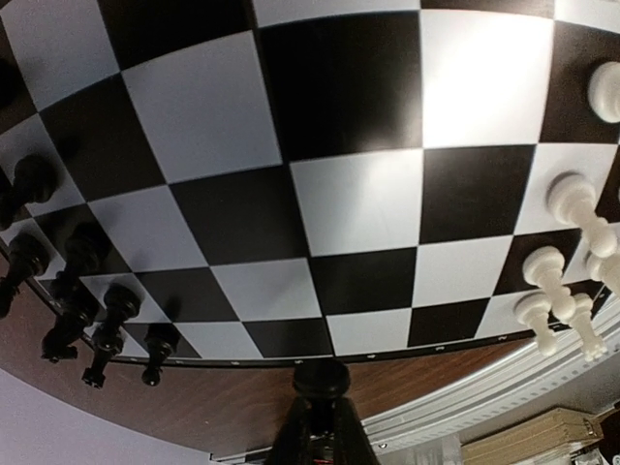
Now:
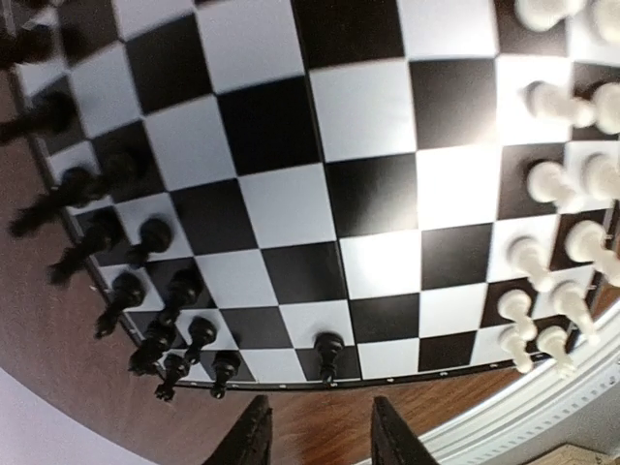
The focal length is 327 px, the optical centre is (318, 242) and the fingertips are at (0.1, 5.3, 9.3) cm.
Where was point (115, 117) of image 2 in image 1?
out of view
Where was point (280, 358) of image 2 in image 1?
[224, 334]
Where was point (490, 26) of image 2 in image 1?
out of view
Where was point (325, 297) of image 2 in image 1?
[274, 255]
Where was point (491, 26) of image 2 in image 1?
out of view
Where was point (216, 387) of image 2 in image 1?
[149, 371]
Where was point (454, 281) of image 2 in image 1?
[468, 232]
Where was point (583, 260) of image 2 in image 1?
out of view
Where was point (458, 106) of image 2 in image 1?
out of view
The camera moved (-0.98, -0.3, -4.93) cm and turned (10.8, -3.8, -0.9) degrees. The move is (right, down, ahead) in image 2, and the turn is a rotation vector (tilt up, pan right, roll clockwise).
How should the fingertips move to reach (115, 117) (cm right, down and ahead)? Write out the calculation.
Same point in image 1: out of view, so can't triangulate
Depth by eye ≈ 10.5 cm
Right of the camera ≈ -8.0 cm
Down from the camera ≈ -4.9 cm
Offset = (right, down, depth) - fingertips = (-8.0, -4.9, 10.5) - (0.1, 5.3, 9.3) = (-8.1, -10.2, 1.2) cm
Between the fingers? no
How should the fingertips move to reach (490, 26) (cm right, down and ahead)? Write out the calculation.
Same point in image 1: out of view, so can't triangulate
Depth by eye ≈ 8.0 cm
Right of the camera ≈ 5.6 cm
Down from the camera ≈ -7.0 cm
Offset = (right, down, depth) - fingertips = (5.6, -7.0, 8.0) - (0.1, 5.3, 9.3) = (5.5, -12.3, -1.3) cm
Between the fingers? no
